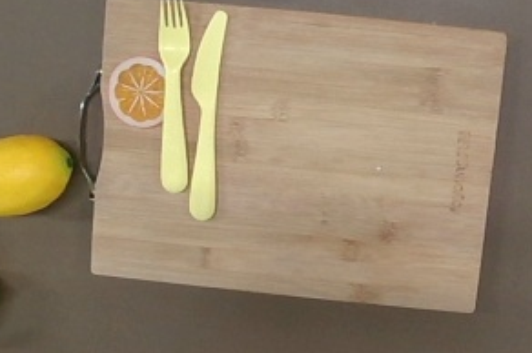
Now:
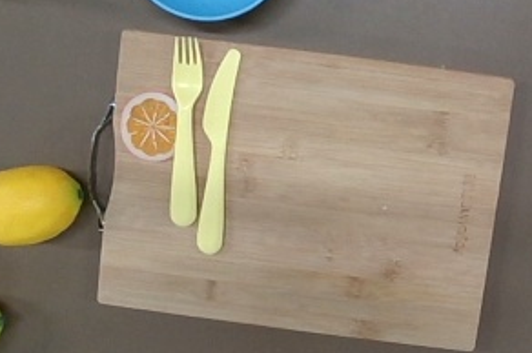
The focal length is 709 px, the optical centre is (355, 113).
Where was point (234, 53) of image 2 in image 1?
[220, 15]
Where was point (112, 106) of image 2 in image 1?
[99, 73]
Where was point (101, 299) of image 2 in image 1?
[94, 269]
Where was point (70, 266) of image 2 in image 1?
[62, 236]
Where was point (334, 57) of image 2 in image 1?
[322, 15]
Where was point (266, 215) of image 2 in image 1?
[259, 179]
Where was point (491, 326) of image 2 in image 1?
[491, 287]
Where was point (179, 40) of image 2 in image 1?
[165, 3]
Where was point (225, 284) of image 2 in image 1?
[218, 251]
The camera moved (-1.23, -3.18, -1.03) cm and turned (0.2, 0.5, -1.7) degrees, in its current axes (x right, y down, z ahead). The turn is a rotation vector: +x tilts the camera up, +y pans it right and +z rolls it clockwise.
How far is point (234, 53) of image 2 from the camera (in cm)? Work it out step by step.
In image 1: (220, 15)
Lens distortion: small
Without the rotation = (220, 15) rotated by (-0.2, -0.5, 1.7) degrees = (217, 13)
Parallax in y = 13 - 53 = -40 px
Pixels from centre = 13 - 113 = -100 px
Depth = (focal length × move down - pixels from centre × move ahead) / parallax = (709 × (-3.18) - (-100) × (-1.03)) / (-40) = (-2254.62 - 103) / (-40) = -2357.62 / (-40) = 58.9 cm
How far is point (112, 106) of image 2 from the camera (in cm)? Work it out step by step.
In image 1: (99, 73)
Lens distortion: small
Without the rotation = (99, 73) rotated by (-0.2, -0.5, 1.7) degrees = (93, 68)
Parallax in y = 68 - 106 = -38 px
Pixels from centre = 68 - 113 = -45 px
Depth = (focal length × move down - pixels from centre × move ahead) / parallax = (709 × (-3.18) - (-45) × (-1.03)) / (-38) = (-2254.62 - 46.35) / (-38) = -2300.97 / (-38) = 60.6 cm
